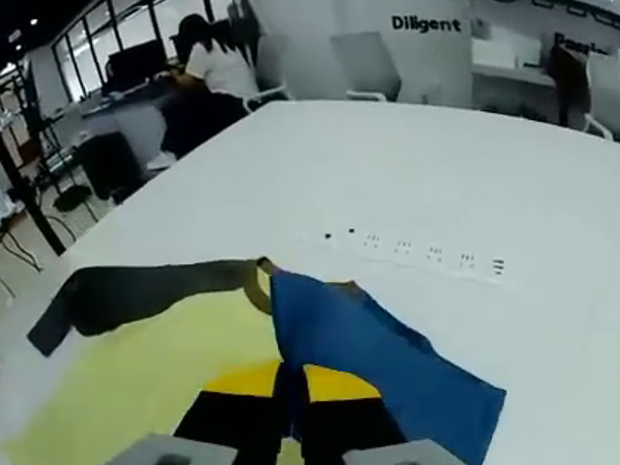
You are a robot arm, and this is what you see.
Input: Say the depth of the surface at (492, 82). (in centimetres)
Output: ~154.0 cm
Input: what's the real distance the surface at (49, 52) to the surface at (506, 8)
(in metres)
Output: ~6.954 m
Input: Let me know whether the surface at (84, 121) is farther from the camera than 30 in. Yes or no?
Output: Yes
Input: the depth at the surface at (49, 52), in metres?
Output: ~3.648 m
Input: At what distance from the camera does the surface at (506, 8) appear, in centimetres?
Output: ~146.9 cm
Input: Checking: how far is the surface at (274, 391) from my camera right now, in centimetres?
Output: ~8.7 cm
